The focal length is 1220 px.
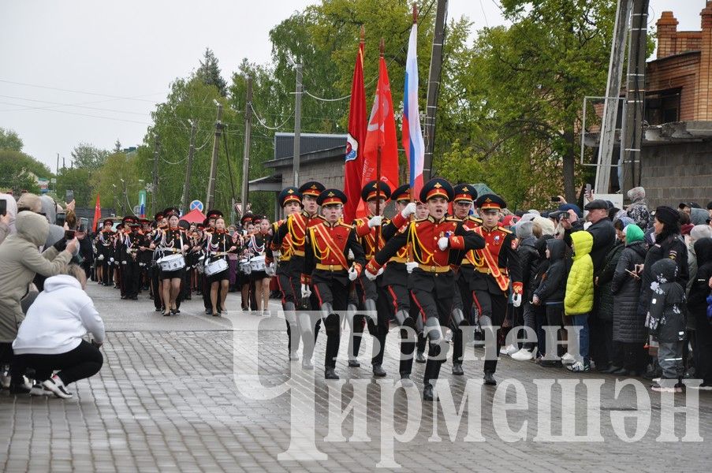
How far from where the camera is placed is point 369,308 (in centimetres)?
1337

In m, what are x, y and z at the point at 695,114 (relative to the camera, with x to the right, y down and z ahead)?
(9.12, -3.27, 32.66)

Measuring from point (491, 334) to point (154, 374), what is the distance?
3.60 meters

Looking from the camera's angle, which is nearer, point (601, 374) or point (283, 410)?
point (283, 410)

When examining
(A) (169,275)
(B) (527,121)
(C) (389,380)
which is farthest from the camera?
(B) (527,121)

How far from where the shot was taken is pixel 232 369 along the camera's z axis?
13570mm

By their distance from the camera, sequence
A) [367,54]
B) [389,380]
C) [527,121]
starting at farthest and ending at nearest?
1. [367,54]
2. [527,121]
3. [389,380]

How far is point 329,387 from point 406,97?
4811 millimetres

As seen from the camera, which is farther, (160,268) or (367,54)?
(367,54)

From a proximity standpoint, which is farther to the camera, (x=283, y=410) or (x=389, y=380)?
(x=389, y=380)

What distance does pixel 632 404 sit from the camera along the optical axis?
11586mm

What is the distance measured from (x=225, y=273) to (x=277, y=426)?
42.8ft

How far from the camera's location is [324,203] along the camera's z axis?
13523 mm

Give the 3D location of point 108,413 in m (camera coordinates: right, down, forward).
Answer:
(-2.06, 1.47, 10.13)

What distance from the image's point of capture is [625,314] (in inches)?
541

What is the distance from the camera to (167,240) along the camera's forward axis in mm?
23312

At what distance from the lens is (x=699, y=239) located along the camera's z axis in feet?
41.8

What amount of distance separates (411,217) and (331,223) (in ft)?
4.43

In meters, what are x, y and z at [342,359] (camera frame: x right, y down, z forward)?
(-0.16, 1.51, 14.86)

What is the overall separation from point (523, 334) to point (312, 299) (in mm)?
3470

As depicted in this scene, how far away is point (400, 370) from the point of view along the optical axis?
1222 centimetres

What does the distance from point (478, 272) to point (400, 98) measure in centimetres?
3987

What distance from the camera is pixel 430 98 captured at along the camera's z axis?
80.9 ft
